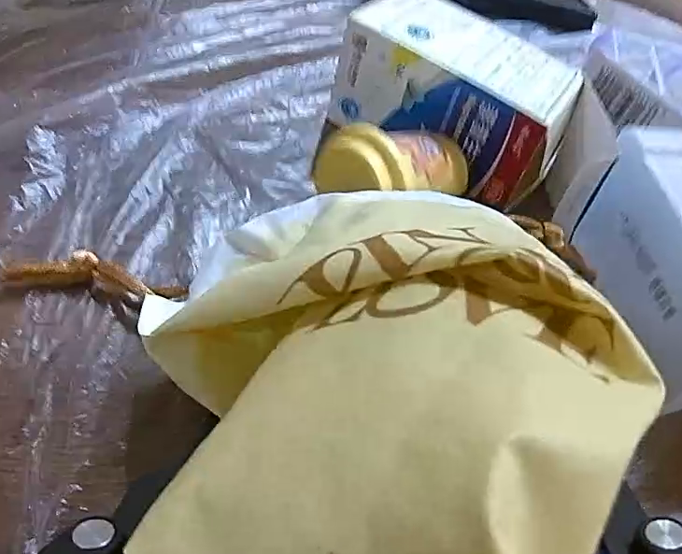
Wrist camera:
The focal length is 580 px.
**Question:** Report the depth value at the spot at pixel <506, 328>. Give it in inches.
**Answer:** 3.1 in

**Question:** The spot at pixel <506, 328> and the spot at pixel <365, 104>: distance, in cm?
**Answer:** 13.4 cm

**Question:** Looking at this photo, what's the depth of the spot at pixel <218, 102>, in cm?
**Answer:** 20.5 cm

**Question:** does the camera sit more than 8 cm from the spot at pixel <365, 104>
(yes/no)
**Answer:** yes

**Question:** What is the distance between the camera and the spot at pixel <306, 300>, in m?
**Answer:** 0.096 m

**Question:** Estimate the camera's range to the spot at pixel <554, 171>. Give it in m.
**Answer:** 0.194 m

